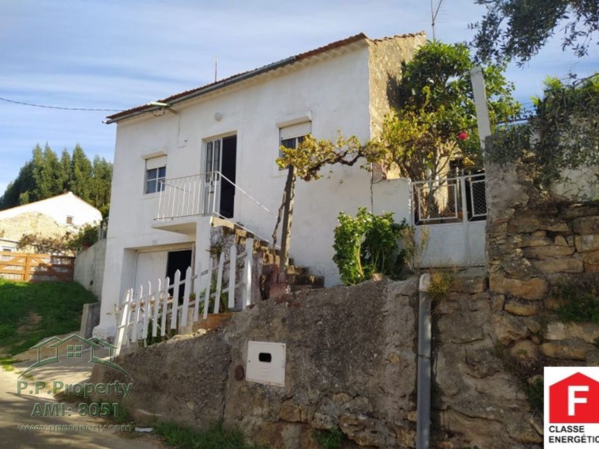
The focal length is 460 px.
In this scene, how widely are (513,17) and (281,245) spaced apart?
181 inches

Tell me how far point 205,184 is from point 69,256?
9.79 metres

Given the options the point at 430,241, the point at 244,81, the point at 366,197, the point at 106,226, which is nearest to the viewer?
the point at 430,241

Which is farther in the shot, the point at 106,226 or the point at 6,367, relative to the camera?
the point at 106,226

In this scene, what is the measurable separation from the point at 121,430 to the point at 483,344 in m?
4.50

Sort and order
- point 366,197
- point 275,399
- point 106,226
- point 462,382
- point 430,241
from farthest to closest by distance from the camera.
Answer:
1. point 106,226
2. point 366,197
3. point 430,241
4. point 275,399
5. point 462,382

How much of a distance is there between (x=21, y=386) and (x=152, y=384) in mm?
3096

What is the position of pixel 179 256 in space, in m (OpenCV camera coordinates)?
(-3.06, 0.81, 11.72)

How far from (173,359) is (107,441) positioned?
119 centimetres

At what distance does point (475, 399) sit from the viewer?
4060mm

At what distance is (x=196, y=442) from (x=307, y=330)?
1.79 metres

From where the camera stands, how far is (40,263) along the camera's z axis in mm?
16906

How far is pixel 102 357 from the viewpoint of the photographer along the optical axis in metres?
9.83

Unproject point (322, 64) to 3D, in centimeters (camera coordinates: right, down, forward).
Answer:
(48, -338, 972)

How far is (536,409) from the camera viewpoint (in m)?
3.79

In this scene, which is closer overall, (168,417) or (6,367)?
(168,417)

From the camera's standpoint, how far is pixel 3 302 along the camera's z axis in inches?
545

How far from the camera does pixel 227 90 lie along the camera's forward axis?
11.1m

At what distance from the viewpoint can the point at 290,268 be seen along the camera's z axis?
7726 millimetres

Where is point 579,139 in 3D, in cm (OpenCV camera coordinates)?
(235, -72, 388)

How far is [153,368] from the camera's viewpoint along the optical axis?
20.4ft

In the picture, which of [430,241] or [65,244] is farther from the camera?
[65,244]

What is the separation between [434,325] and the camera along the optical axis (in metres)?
4.45
